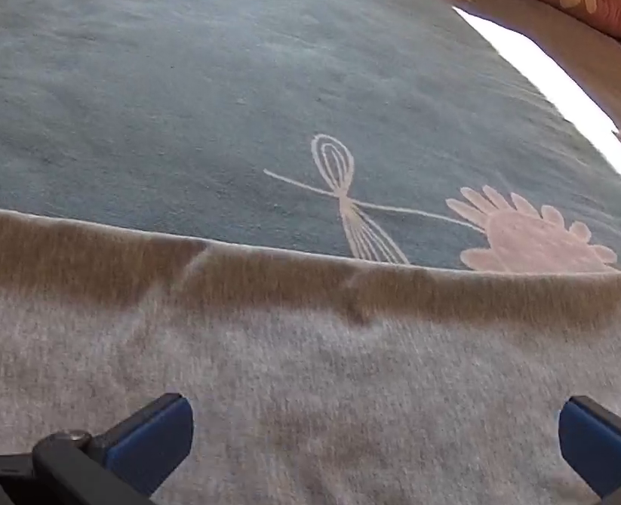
Seen from the camera, of the spot at x=347, y=1 and the spot at x=210, y=87 the further one is the spot at x=347, y=1.
Straight-line distance, the spot at x=289, y=161 to the spot at x=293, y=481: 19 cm.
The distance from the camera to the spot at x=96, y=300 comes out to 22 cm.
The range from the camera to the spot at x=293, y=481 is 19 cm.
Looking at the spot at x=268, y=37 and the spot at x=172, y=213, what sits nearer the lens is the spot at x=172, y=213.
The camera sees the spot at x=289, y=161 at a depth of 33 cm.
